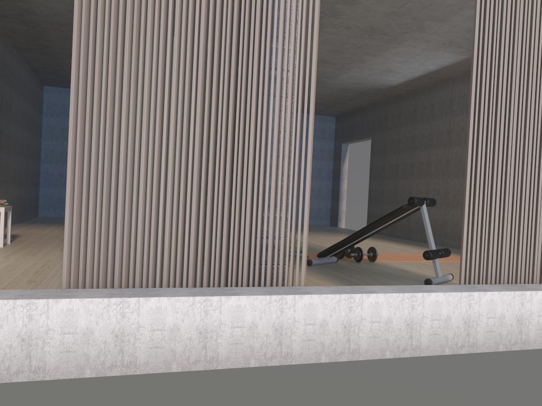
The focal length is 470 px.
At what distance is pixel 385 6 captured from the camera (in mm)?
4991

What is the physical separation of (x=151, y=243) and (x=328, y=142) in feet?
33.3

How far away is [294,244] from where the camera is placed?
7.58 ft

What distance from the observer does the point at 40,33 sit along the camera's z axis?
21.2ft

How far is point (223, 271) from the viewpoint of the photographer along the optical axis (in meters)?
2.19

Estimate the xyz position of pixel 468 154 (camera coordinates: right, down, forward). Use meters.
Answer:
(1.09, -0.27, 2.59)

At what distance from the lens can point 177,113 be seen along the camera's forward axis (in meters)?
2.14

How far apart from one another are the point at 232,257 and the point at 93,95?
0.95 meters

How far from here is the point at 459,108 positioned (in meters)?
7.48

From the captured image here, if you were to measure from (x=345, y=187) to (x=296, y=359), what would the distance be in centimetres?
968

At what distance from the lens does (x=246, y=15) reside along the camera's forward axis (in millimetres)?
2188

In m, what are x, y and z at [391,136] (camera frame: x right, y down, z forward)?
(2.40, -1.33, 9.36)

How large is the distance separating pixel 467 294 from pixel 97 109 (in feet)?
6.45

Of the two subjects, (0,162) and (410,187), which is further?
(410,187)

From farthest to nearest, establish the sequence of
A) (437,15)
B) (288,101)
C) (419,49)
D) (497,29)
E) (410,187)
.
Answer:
1. (410,187)
2. (419,49)
3. (437,15)
4. (497,29)
5. (288,101)

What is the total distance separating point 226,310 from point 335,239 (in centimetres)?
620

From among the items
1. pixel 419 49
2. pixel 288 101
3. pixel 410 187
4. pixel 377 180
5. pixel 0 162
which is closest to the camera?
pixel 288 101

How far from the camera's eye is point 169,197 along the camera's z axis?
2107 millimetres

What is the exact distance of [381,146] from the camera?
31.9 feet

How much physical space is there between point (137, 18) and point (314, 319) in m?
1.54

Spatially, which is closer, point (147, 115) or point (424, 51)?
point (147, 115)

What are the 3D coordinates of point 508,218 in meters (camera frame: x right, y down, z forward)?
(1.36, 0.09, 2.68)

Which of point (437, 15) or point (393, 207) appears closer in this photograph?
point (437, 15)
